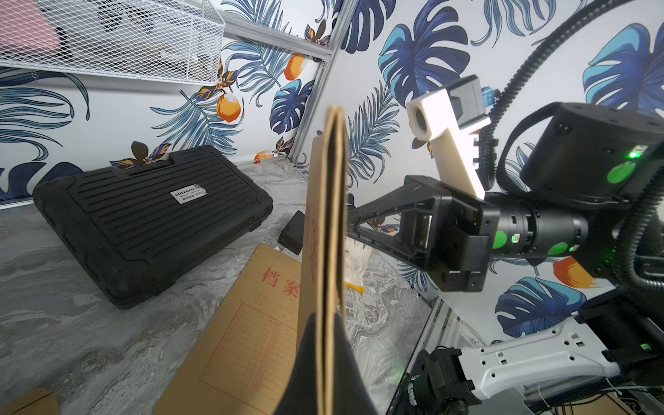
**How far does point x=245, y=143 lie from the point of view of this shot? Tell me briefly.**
79.4 cm.

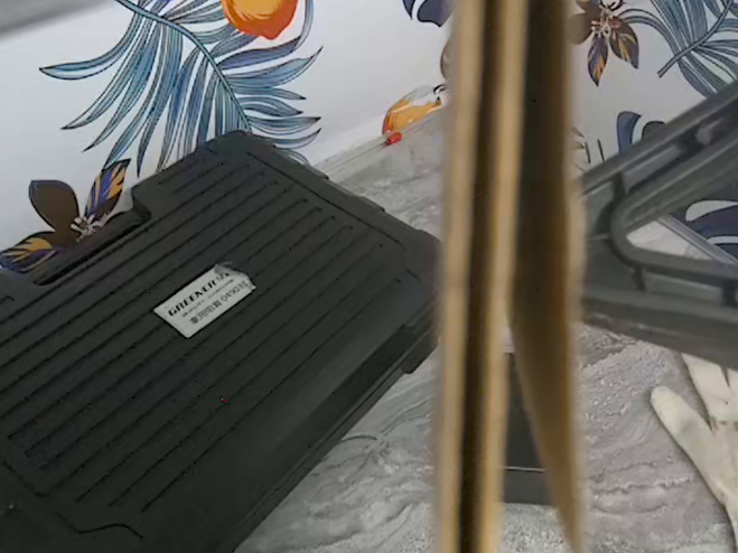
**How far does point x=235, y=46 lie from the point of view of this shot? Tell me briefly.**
69.4 cm.

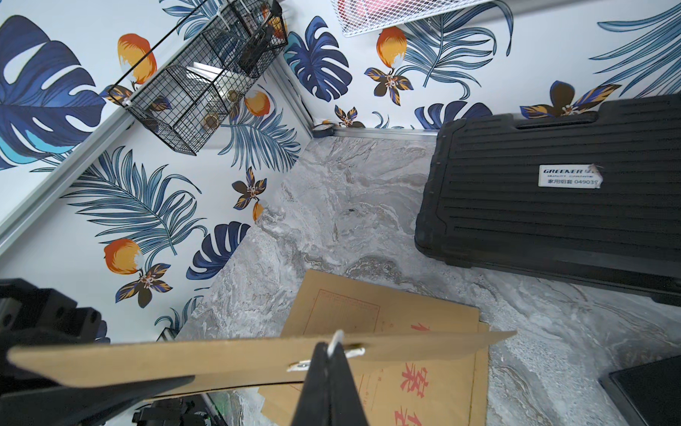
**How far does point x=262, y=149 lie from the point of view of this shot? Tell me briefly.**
80.7 cm.

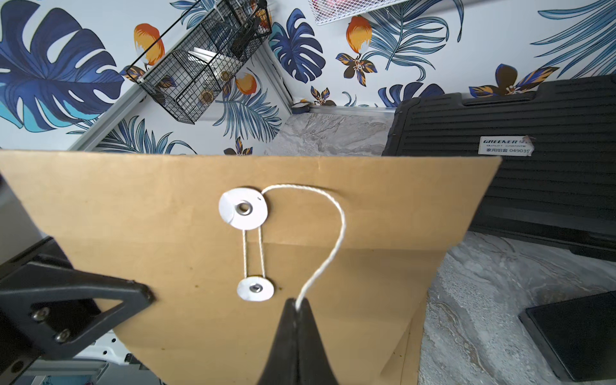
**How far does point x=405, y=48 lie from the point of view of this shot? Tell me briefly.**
51.5 cm.

